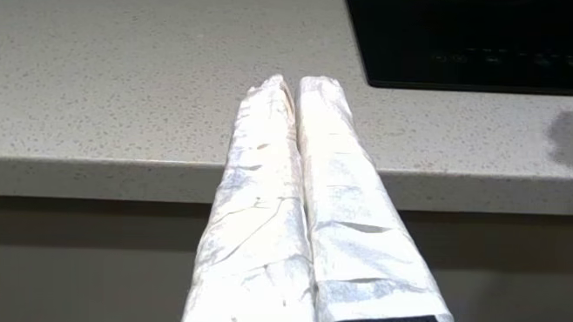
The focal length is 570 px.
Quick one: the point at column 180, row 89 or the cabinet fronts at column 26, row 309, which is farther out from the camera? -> The cabinet fronts at column 26, row 309.
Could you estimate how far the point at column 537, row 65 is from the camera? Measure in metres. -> 0.534 metres.
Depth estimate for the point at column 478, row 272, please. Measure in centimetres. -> 55.5 centimetres.
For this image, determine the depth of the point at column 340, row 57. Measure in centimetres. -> 52.8 centimetres.
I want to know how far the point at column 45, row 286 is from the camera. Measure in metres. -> 0.540 metres.
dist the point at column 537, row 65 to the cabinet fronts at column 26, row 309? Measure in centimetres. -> 55.4 centimetres.
